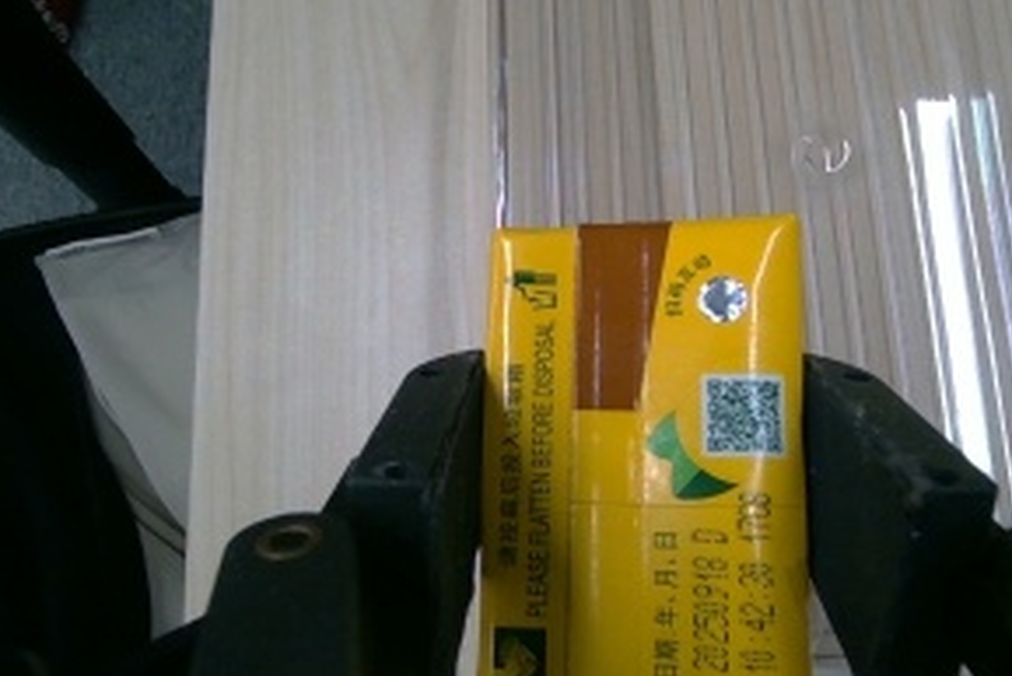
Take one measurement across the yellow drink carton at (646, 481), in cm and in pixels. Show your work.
Actual size ≈ 3.5 cm
Endpoints: (484, 481), (803, 481)
Size in the image = 803 − 484 = 319 px
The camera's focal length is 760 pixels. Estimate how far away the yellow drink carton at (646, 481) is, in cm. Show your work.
Depth = focal length × actual size / size in the image = 760 × 3.5 / 319 = 8.3 cm
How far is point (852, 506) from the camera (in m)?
0.077
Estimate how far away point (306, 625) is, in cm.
5.6
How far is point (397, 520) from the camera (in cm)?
6.8
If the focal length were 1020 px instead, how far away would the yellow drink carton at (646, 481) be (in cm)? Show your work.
Depth = focal length × actual size / size in the image = 1020 × 3.5 / 319 = 11.2 cm
